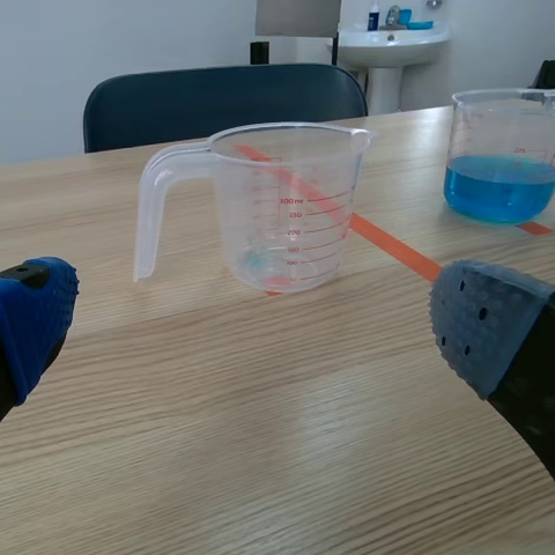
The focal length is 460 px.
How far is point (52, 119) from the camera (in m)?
1.48
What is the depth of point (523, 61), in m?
2.09
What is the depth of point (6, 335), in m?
0.09
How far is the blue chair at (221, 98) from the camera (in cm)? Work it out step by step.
Physical size ≈ 42.5 cm
Endpoints: (83, 117), (356, 81)
Size in the image = sqrt((356 - 83)^2 + (117 - 81)^2) = 275 px
Depth = focal length * physical size / size in the image = 460 * 42.5 / 275 = 71.1 cm
